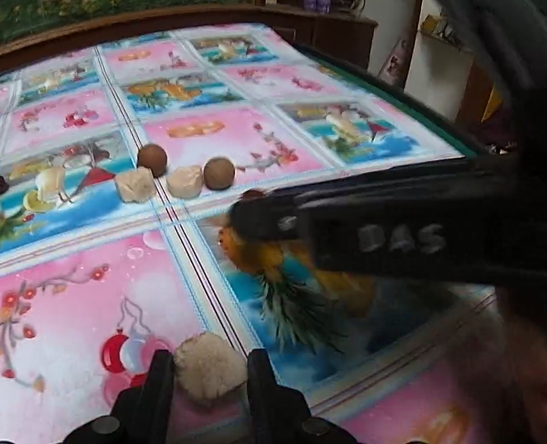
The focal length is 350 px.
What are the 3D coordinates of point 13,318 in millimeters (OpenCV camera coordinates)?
(-137, 48, 142)

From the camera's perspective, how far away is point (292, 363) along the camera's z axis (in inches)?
5.94

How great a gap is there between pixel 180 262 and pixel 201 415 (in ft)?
0.291

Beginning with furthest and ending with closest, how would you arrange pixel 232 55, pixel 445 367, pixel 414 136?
pixel 232 55
pixel 414 136
pixel 445 367

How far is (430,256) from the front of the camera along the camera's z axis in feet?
0.211

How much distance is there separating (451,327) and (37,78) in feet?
1.984

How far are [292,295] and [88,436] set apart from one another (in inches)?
5.32

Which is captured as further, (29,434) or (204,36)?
(204,36)

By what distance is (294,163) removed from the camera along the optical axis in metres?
0.283

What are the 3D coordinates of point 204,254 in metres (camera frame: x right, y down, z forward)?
(-0.039, 0.019, 0.195)

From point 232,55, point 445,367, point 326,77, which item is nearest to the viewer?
point 445,367

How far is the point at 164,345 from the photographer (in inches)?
5.85

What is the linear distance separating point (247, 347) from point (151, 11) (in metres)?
1.374

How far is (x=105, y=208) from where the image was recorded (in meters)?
0.218

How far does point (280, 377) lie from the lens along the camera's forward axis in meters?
0.145

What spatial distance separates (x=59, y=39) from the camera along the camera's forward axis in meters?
0.950

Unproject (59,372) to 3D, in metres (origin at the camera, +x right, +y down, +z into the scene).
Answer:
(-0.097, 0.068, 0.128)

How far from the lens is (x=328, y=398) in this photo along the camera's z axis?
13.8cm

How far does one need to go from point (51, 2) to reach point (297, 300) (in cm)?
139.3

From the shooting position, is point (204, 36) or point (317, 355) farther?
point (204, 36)

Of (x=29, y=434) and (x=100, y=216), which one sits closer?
(x=29, y=434)

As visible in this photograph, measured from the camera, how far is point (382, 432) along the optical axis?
0.413 ft

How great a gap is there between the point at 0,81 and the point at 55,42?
0.715m
